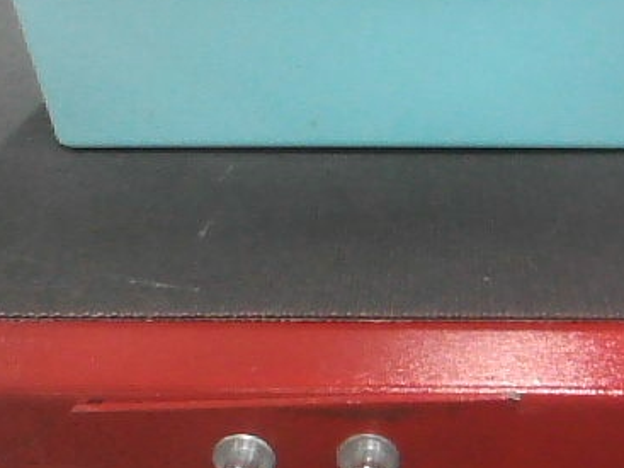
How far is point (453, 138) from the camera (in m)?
0.390
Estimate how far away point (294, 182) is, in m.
0.373
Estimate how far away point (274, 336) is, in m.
0.283
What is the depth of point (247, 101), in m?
0.384
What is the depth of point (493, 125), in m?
0.386
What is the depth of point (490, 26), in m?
0.367
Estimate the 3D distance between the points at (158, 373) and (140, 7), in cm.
16.7
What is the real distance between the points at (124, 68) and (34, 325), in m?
0.129
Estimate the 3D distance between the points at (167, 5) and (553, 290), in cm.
20.3
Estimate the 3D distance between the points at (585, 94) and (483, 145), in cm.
5.3
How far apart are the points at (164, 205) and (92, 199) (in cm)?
3.2
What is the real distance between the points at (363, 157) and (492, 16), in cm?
9.1
